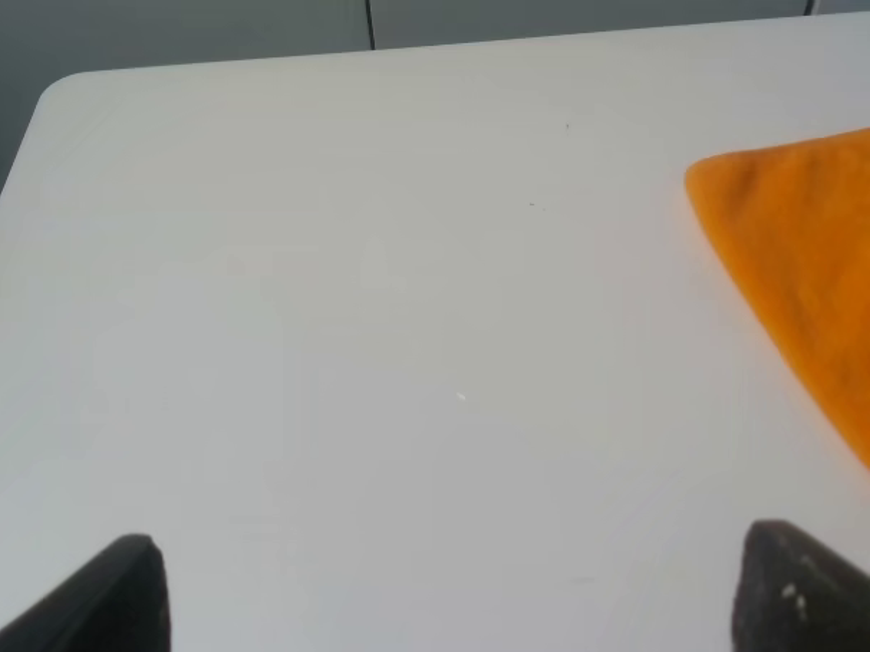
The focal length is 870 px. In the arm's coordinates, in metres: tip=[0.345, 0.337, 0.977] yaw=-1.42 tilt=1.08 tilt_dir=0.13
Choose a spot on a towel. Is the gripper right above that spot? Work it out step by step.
Towel: pixel (800, 273)
Spot straight below the gripper: below the image
Error right in the image: about 0.211 m
Error up in the image: about 0.269 m
Image right, in the arm's axes = (cos(yaw), sin(yaw)) = (cos(-1.42), sin(-1.42)) = (0.150, -0.989)
Image up, in the arm's axes = (-sin(yaw), cos(yaw)) = (0.989, 0.150)
Move = error right * image right + error up * image up = 0.211 * (0.150, -0.989) + 0.269 * (0.989, 0.150) = (0.298, -0.168) m
Target = tip + move = (0.345, 0.337) + (0.298, -0.168) = (0.643, 0.169) m
Length of the move = sqrt(0.298^2 + (-0.168)^2) = 0.342 m
Lined up (within 0.02 m)? 0.342 >= 0.02, so no
